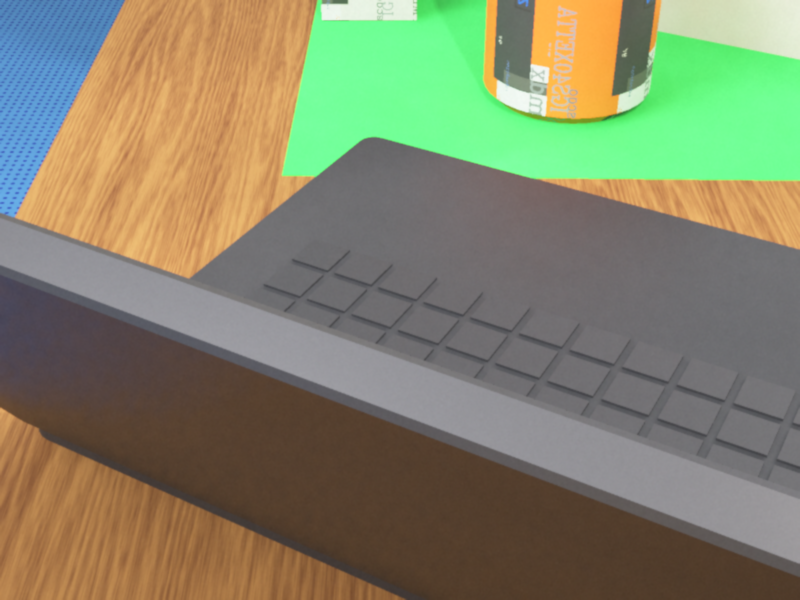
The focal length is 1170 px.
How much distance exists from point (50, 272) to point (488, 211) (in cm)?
33.7

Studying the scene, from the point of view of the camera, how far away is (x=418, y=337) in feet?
1.333

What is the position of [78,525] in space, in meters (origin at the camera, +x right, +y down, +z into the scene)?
(-0.097, 0.068, 0.353)

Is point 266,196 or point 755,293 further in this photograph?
point 266,196

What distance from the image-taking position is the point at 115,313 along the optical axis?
0.145m

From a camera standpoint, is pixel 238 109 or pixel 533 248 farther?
pixel 238 109

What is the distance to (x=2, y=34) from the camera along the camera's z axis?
2690 mm

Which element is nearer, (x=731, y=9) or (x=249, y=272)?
(x=249, y=272)

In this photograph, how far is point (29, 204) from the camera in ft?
1.653

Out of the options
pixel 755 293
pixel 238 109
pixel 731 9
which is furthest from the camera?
pixel 731 9

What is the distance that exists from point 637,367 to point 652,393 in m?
0.014

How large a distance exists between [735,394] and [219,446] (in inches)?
8.66

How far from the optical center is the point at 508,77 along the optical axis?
55.8 cm

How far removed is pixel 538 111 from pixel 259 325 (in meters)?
0.437

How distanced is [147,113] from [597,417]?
0.304m

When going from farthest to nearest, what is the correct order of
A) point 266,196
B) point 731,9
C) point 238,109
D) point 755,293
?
1. point 731,9
2. point 238,109
3. point 266,196
4. point 755,293

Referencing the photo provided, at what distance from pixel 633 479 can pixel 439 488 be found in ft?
0.132

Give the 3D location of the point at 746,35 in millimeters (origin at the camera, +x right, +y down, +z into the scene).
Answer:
(187, -143, 630)

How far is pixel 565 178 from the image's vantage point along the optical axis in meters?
0.521

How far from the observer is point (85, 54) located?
2600 millimetres

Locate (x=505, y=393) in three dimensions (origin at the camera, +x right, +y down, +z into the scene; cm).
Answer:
(1.1, 1.0, 12.7)

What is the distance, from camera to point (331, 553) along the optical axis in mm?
320

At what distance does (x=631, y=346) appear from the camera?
0.403 metres
